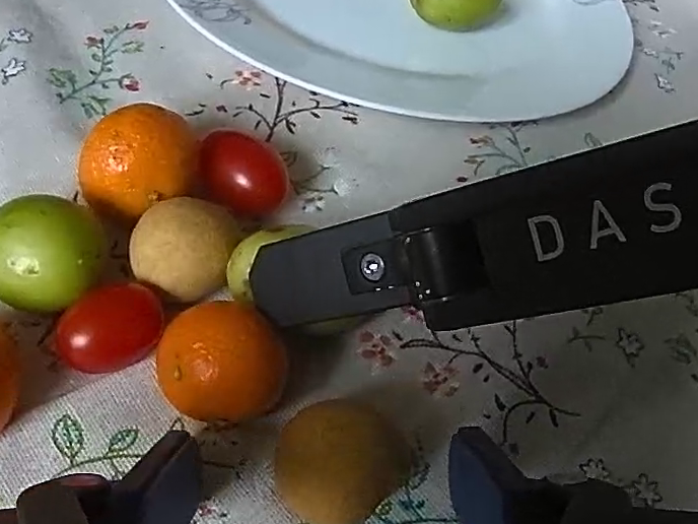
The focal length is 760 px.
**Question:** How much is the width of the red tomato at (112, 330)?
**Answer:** Roughly 2.0 cm.

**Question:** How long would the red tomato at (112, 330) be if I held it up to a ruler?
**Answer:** Roughly 2.8 cm.

